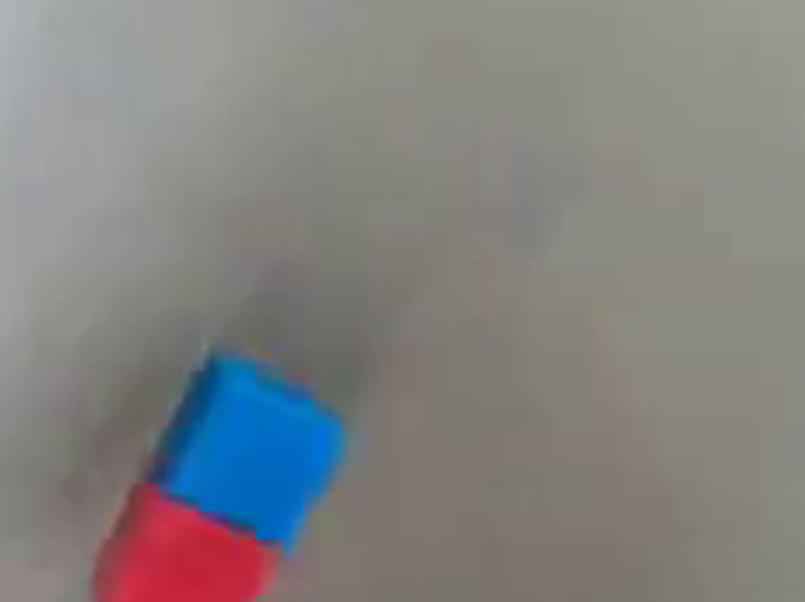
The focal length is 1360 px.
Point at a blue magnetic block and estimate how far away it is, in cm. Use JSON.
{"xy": [250, 449], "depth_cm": 33.0}
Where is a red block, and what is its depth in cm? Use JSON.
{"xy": [180, 579], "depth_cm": 33.4}
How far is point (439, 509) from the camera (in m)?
0.379
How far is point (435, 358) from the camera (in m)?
0.368
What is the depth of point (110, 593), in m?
0.336
